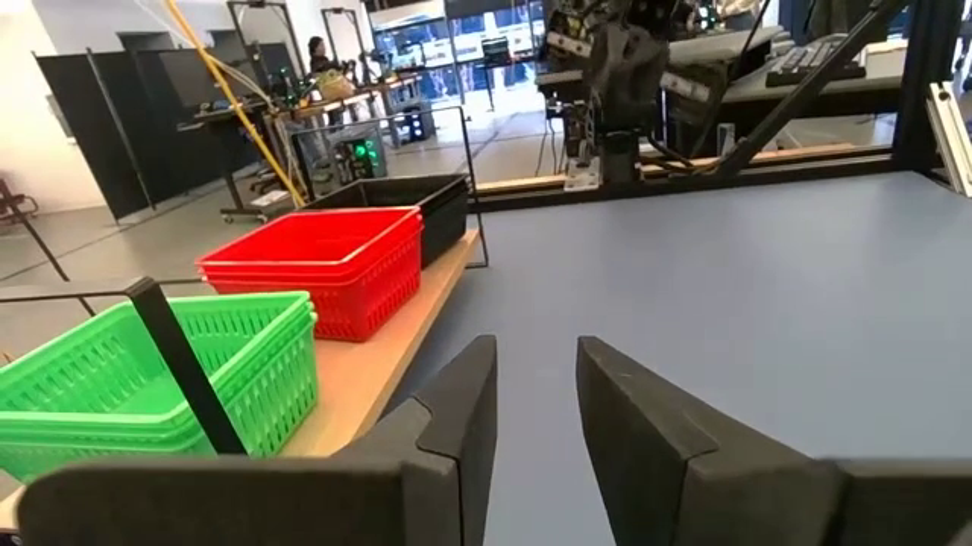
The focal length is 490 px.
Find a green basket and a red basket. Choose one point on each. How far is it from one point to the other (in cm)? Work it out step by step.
Green basket: pixel (93, 401), depth ≈ 29.7 cm
Red basket: pixel (372, 257), depth ≈ 35.7 cm
Difference in the image plane ≈ 18.1 cm
Depth difference = 35.7 - 29.7 = 6.0 cm
Total distance = sqrt(difference in the image plane^2 + depth difference^2) = sqrt(18.1^2 + 6.0^2) = 19.1 cm
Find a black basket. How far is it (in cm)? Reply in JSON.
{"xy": [450, 190], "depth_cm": 48.8}
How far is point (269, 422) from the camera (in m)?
0.266
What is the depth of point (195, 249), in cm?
353.7
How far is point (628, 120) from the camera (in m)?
0.669
